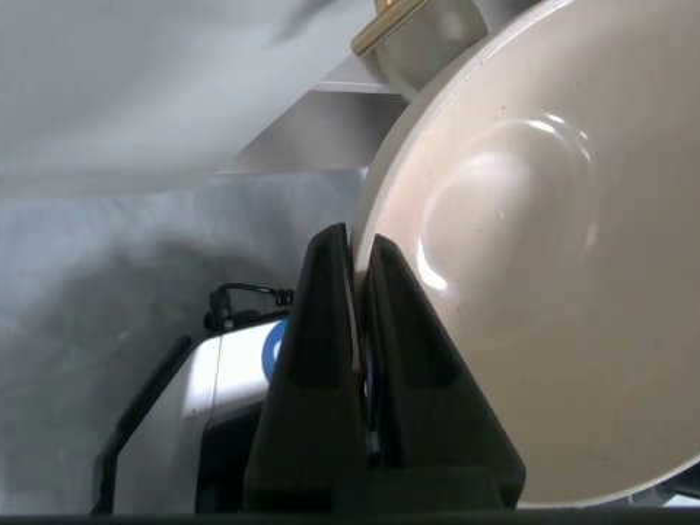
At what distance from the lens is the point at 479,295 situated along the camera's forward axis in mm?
196

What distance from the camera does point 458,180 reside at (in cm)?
17.5

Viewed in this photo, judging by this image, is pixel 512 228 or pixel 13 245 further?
pixel 13 245

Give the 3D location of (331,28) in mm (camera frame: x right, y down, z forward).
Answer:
(-10, -126, 256)

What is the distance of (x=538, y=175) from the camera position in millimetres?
185

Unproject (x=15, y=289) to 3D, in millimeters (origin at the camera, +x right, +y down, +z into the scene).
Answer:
(-451, 36, 605)

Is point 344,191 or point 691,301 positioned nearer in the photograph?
point 691,301

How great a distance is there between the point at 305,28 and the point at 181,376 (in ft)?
1.259

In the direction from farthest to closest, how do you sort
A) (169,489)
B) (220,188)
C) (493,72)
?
1. (220,188)
2. (169,489)
3. (493,72)

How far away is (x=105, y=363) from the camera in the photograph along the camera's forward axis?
66.5cm

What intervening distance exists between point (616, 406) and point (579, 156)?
0.321ft

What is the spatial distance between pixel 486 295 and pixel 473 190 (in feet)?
0.147

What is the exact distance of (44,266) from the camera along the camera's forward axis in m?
0.628

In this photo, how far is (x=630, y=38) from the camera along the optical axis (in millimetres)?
149

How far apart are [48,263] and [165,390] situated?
0.977ft

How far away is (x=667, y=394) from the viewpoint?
18.7 cm

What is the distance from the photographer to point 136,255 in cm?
70.2

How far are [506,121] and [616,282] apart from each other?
0.084 metres

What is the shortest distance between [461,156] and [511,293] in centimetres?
6.4

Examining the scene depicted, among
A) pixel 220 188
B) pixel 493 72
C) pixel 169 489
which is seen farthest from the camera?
pixel 220 188

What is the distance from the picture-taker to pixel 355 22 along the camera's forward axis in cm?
26.0

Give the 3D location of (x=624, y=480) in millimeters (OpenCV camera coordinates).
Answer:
(98, 78, 173)

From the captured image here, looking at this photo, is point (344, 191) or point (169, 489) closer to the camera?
point (169, 489)
